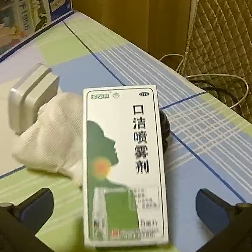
From the viewpoint of this photo, the green-and-white medicine box at x=123, y=165 is 167 millimetres away.
To fit around the green-and-white medicine box at x=123, y=165, the fingers should spread 55 millimetres.
Tip to tip, the green-and-white medicine box at x=123, y=165 measures about 113 millimetres.
